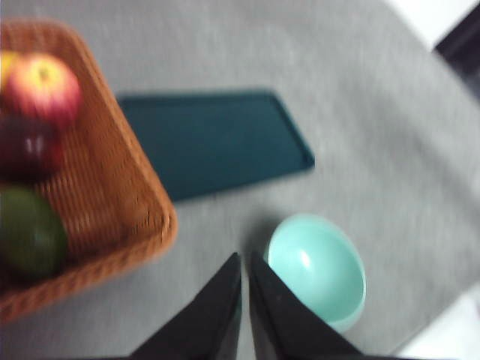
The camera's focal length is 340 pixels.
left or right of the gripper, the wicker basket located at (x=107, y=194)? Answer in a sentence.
Relative to my fingers, the wicker basket located at (x=107, y=194) is on my left.

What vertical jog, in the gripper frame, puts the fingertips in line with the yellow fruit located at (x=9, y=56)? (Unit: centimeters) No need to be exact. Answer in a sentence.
The TCP, moving up or down in the gripper's frame to center on the yellow fruit located at (x=9, y=56), needs to go 7 cm up.

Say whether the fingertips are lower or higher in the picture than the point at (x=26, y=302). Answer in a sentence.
In the picture, the fingertips appear higher than the point at (x=26, y=302).

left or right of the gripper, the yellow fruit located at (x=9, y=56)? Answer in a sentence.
Relative to my fingers, the yellow fruit located at (x=9, y=56) is on my left.

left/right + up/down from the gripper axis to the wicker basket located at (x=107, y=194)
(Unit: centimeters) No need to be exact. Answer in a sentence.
Aligning the claw with the wicker basket located at (x=107, y=194) in gripper coordinates takes 15 cm to the left and 7 cm down.

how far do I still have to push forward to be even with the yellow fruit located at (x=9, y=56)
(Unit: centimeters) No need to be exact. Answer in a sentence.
To be level with the yellow fruit located at (x=9, y=56), the gripper must still advance 27 cm.

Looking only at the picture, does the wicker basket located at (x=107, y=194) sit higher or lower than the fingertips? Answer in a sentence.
In the picture, the wicker basket located at (x=107, y=194) appears higher than the fingertips.

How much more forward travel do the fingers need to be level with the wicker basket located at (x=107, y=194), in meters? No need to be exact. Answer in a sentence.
The remaining forward travel before the fingers are even with the wicker basket located at (x=107, y=194) is 0.23 m.

